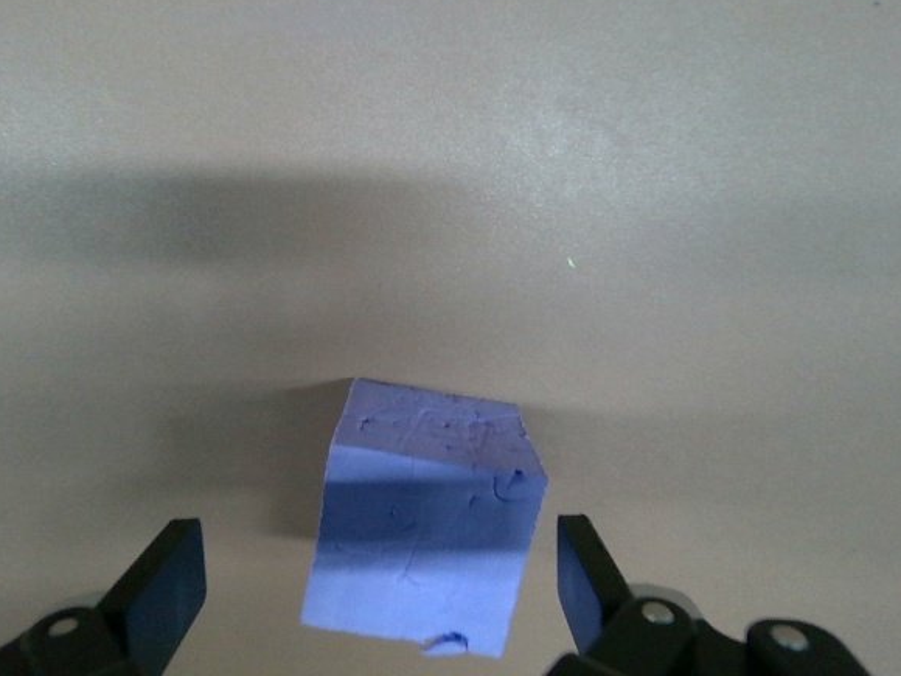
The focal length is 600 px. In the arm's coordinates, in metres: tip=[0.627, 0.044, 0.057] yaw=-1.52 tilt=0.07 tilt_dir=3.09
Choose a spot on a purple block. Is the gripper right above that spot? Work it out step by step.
Purple block: at (437, 480)
Going straight down, the gripper lands at: (382, 518)
Error right in the image ~ 0.016 m
Error up in the image ~ 0.011 m
Image right, in the arm's axes = (cos(yaw), sin(yaw)) = (cos(-1.52), sin(-1.52)) = (0.051, -0.999)
Image up, in the arm's axes = (-sin(yaw), cos(yaw)) = (0.999, 0.051)
Move = error right * image right + error up * image up = 0.016 * (0.051, -0.999) + 0.011 * (0.999, 0.051) = (0.012, -0.015) m
New position = tip + move = (0.627, 0.044) + (0.012, -0.015) = (0.639, 0.029) m
Distance to move = sqrt(0.012**2 + (-0.015)**2) = 0.019 m
Lined up (within 0.02 m)? 0.019 < 0.02, so yes
